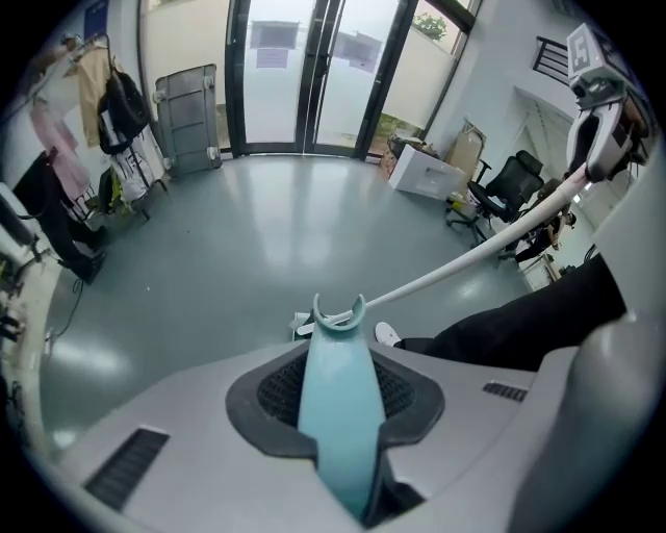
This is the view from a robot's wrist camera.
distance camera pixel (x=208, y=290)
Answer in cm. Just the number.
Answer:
70
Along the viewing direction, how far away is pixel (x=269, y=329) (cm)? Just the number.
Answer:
68
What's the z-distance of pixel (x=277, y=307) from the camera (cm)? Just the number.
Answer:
75
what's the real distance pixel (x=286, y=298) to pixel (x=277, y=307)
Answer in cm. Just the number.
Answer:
7
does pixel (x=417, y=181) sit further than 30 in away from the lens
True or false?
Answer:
true
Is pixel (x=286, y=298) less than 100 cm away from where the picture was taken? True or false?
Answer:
true
